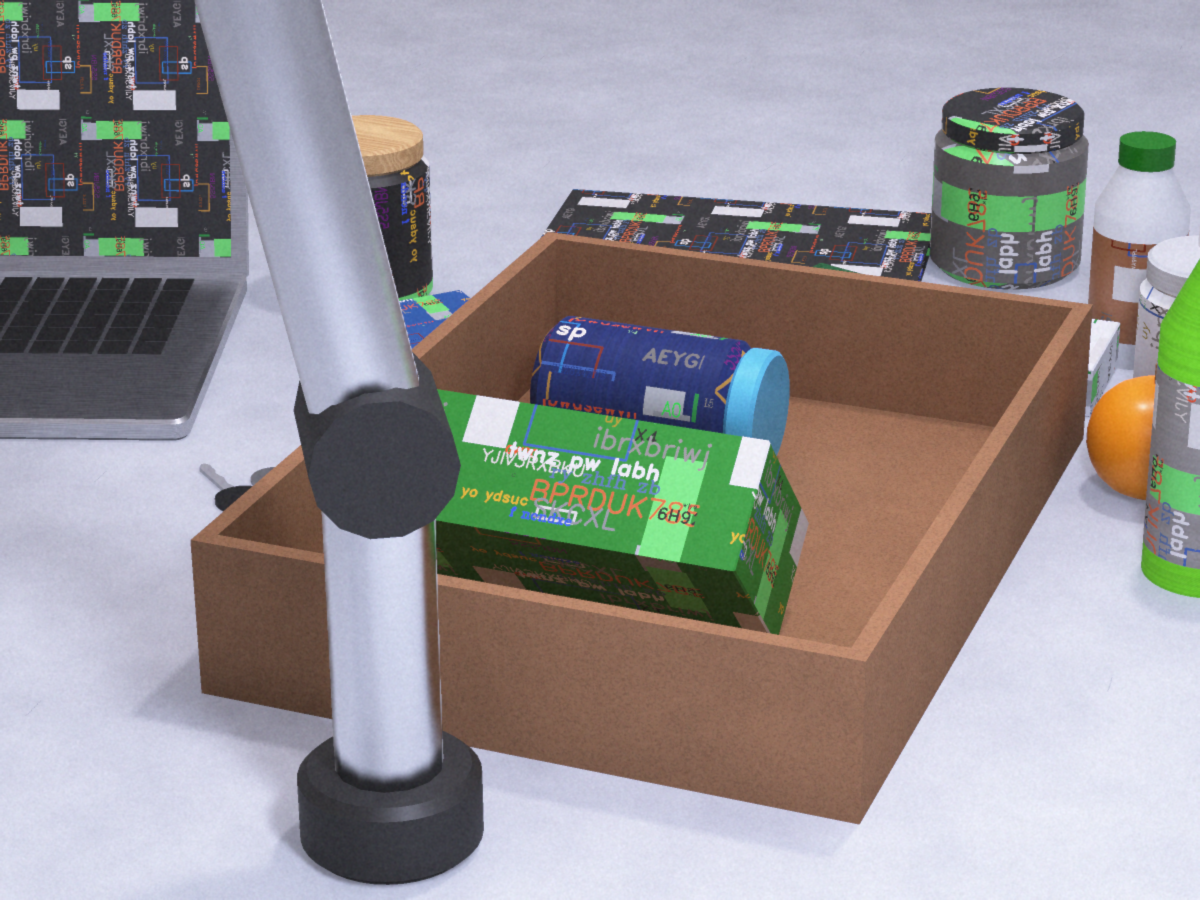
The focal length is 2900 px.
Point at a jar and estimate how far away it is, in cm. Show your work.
Position in the image: (1009, 188)
Opposite edges: (933, 185), (1085, 191)
Span in the image = √((1085 − 933)² + (191 − 185)²) = 152 px
Real span ≈ 8.8 cm
Distance from the camera = focal length × real span / span in the image = 2900 × 8.8 / 152 = 167.9 cm
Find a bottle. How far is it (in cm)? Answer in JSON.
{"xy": [1133, 230], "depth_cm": 155.3}
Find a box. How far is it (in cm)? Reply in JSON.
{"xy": [620, 512], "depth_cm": 124.3}
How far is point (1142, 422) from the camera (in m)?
1.404
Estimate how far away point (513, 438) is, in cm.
127.1
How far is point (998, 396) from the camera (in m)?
1.503
